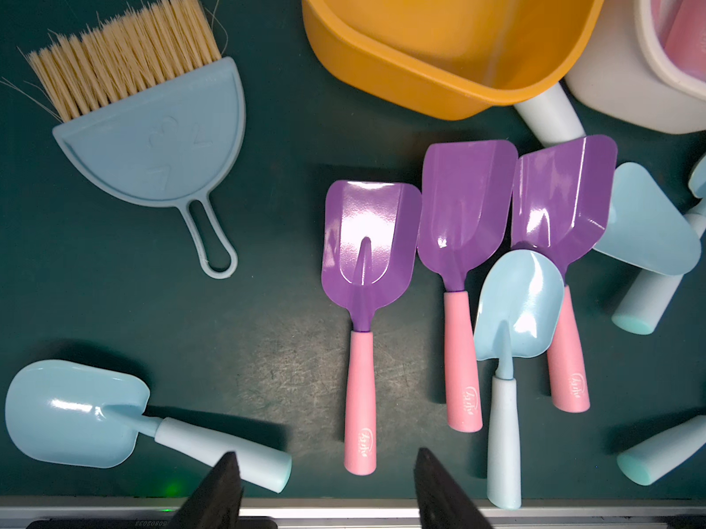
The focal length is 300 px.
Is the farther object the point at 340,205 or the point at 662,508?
the point at 662,508

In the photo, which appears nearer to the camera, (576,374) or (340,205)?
(340,205)

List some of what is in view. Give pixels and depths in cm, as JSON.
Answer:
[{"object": "light blue dustpan", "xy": [155, 147], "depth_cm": 18.6}, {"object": "pale blue shovel", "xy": [518, 302], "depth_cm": 24.7}]

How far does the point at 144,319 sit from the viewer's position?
203 mm

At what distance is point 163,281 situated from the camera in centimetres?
20.2

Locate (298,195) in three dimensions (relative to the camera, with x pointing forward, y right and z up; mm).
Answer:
(214, -41, 46)

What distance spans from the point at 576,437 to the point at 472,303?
0.17 metres

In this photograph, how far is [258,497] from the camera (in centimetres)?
23.9

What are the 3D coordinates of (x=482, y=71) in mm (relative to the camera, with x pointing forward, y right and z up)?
(224, 89, 126)

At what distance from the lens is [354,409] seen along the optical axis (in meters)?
0.22

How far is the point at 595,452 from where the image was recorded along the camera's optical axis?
0.986 feet

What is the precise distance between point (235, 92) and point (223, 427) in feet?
0.76

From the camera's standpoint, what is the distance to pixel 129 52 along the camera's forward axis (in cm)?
17.7

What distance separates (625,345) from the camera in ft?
0.94

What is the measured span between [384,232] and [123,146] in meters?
0.18

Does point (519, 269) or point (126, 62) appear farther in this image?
point (519, 269)

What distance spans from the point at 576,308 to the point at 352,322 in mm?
196

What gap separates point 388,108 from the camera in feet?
0.71
